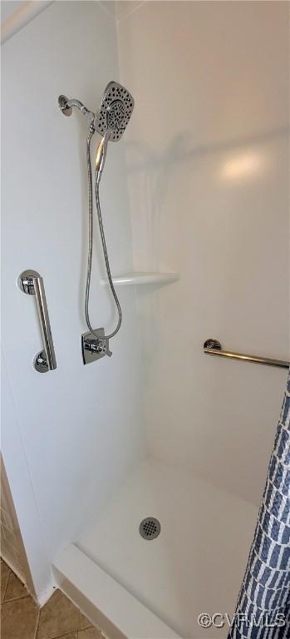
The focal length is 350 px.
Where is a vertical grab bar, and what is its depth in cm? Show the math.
Pixel: (38, 290)
Opposite edges: (31, 270), (49, 369)
Size in the image = √((49 - 31)² + (369 - 270)²) = 101 px
Real size ≈ 29.5 cm
Distance = focal length · real size / size in the image = 350 · 29.5 / 101 = 102.2 cm
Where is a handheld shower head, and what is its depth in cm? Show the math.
Pixel: (111, 121)
Opposite edges: (95, 183), (120, 84)
Size in the image = √((120 - 95)² + (183 - 84)²) = 102 px
Real size ≈ 30.1 cm
Distance = focal length · real size / size in the image = 350 · 30.1 / 102 = 103.3 cm
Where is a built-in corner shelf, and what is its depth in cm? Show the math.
Pixel: (143, 279)
Opposite edges: (100, 280), (179, 276)
Size in the image = √((179 - 100)² + (280 - 276)²) = 79 px
Real size ≈ 28.5 cm
Distance = focal length · real size / size in the image = 350 · 28.5 / 79 = 126.3 cm
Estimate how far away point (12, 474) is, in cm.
103.3
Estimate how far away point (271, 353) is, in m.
1.20
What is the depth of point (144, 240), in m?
1.40
